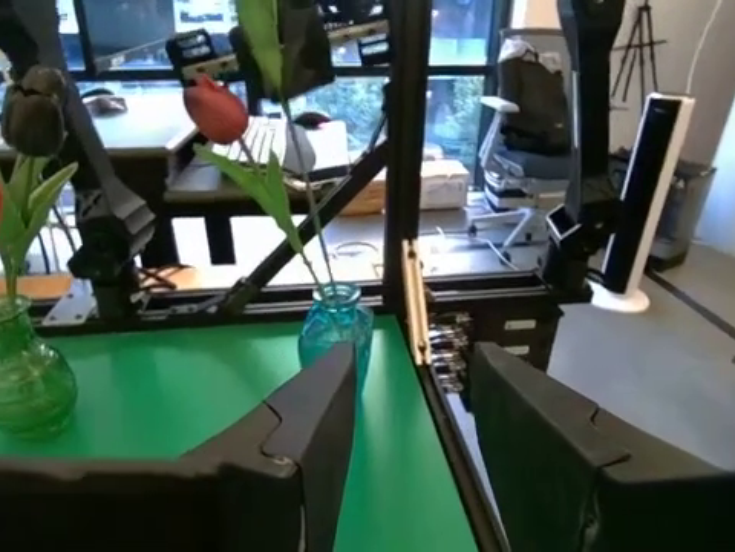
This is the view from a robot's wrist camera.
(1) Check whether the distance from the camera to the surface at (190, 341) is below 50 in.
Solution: yes
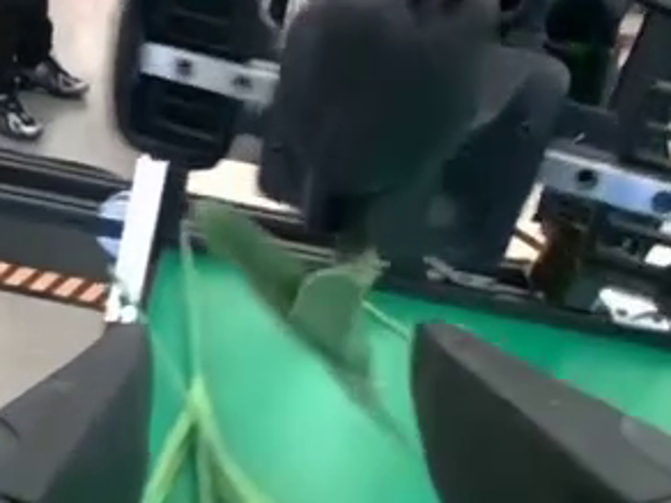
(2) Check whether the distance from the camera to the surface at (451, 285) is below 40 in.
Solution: yes
